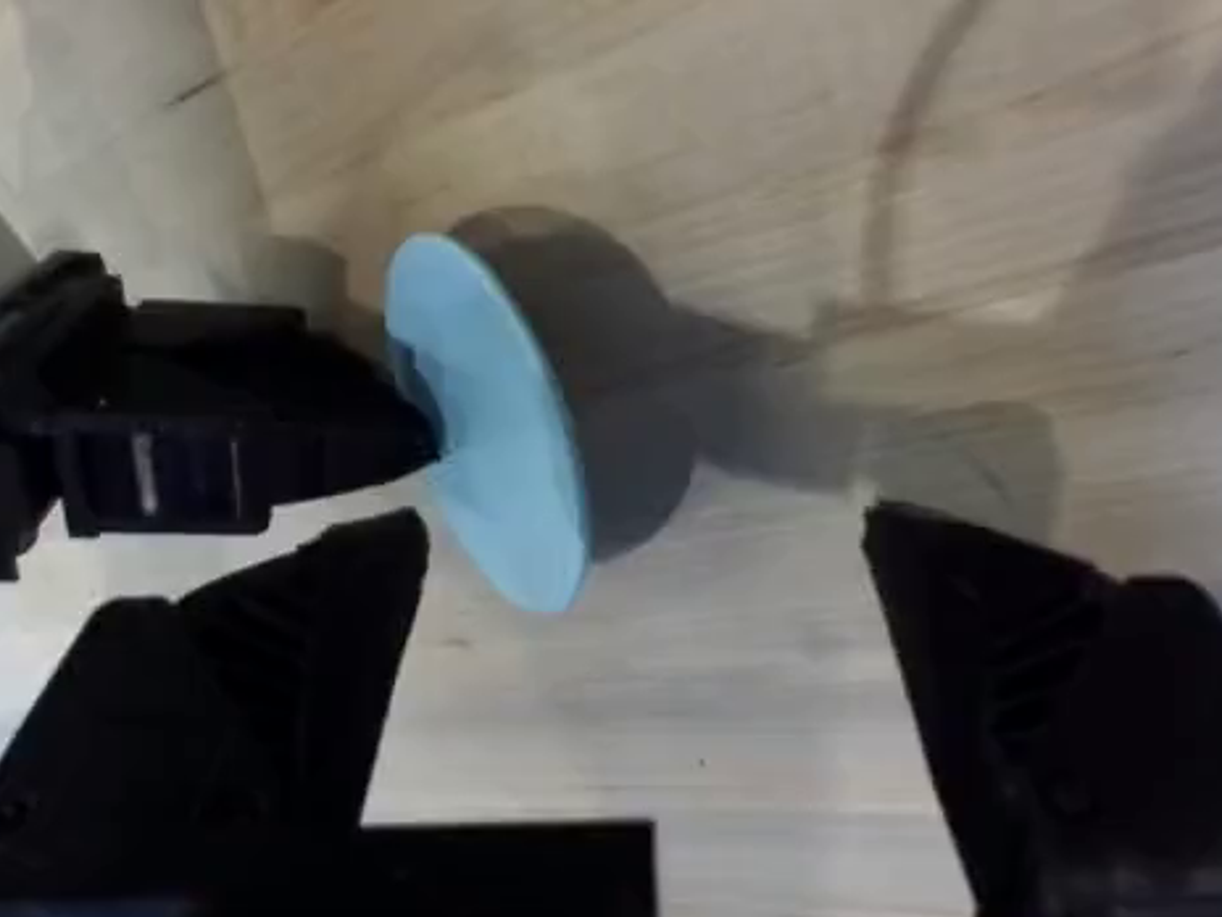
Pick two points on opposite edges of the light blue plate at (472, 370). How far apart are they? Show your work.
Actual span ≈ 10.9 cm
Edge pixels: (426, 235), (554, 609)
Span in pixels = √((554 - 426)² + (609 - 235)²) = 395 px
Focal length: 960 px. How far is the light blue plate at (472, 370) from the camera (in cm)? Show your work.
Depth = focal length · actual span / span in pixels = 960 · 10.9 / 395 = 26.5 cm
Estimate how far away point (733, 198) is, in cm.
25.4
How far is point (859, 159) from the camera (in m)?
0.236
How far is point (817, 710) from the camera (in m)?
0.294
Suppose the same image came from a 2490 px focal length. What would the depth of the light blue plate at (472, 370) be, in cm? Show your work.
Depth = focal length · actual span / span in pixels = 2490 · 10.9 / 395 = 68.7 cm
